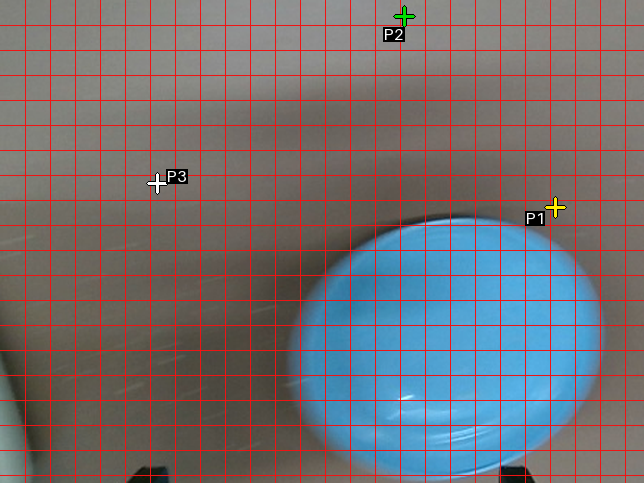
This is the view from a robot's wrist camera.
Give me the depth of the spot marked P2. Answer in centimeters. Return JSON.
{"result_cm": 31.8}
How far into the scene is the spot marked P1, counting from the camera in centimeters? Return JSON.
{"result_cm": 35.1}
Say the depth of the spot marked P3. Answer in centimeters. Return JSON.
{"result_cm": 35.2}
